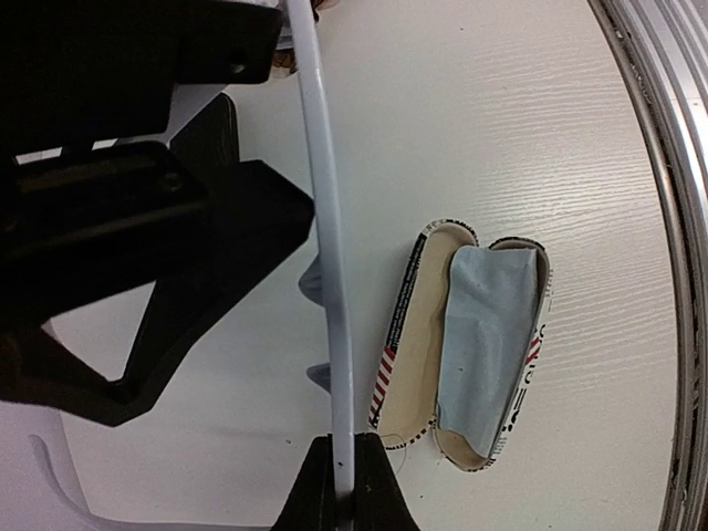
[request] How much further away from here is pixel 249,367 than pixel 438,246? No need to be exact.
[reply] 7 cm.
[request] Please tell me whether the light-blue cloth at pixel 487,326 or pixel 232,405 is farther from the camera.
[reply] Pixel 232,405.
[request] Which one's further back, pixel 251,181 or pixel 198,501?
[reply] Pixel 198,501.
